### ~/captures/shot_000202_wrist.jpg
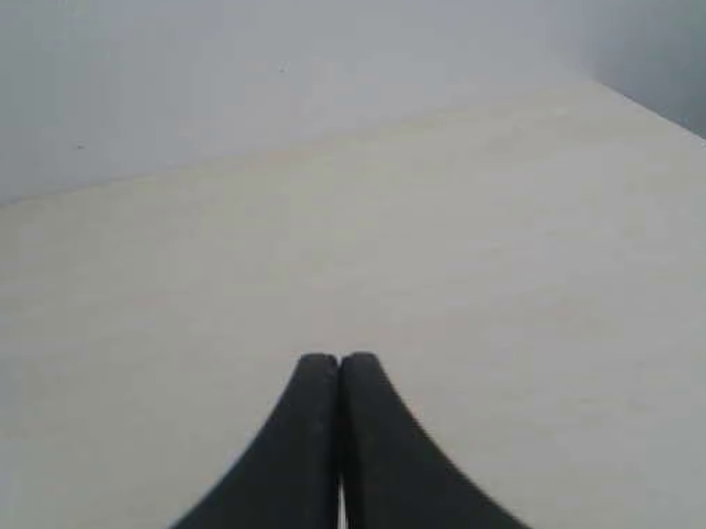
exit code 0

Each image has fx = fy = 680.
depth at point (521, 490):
344 millimetres
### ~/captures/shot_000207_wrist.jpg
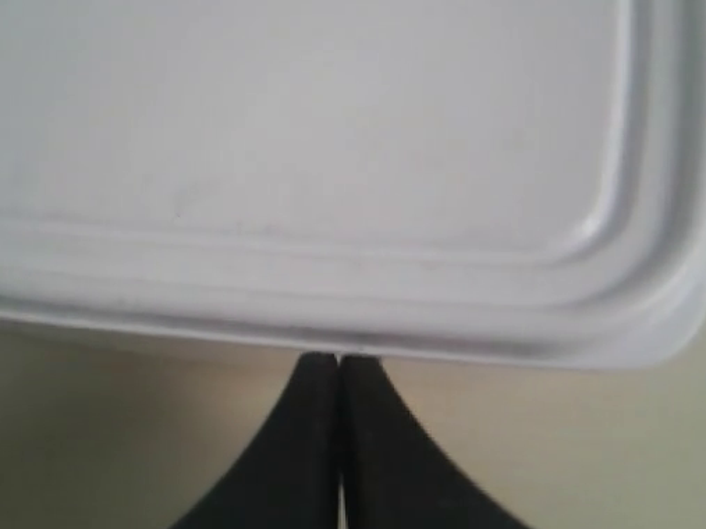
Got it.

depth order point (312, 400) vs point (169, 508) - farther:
point (169, 508)
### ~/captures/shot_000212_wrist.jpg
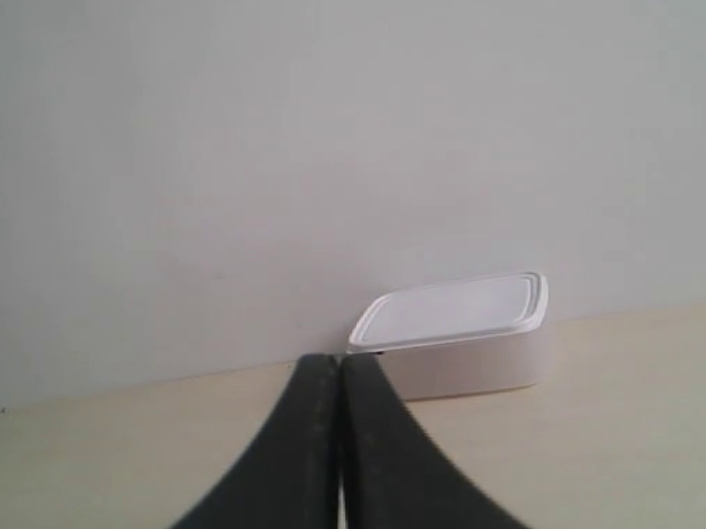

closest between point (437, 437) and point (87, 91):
point (437, 437)
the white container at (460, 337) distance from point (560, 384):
98 millimetres
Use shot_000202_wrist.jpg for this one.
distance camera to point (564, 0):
731 millimetres
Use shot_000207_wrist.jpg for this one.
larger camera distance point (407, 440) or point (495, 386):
point (495, 386)
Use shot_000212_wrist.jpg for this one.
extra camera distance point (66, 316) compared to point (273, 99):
179 millimetres
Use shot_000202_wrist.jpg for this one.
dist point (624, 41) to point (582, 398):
531 millimetres
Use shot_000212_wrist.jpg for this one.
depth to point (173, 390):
887 millimetres
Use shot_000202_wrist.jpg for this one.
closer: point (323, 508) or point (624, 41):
point (323, 508)
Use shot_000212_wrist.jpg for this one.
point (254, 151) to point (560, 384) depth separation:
136 millimetres
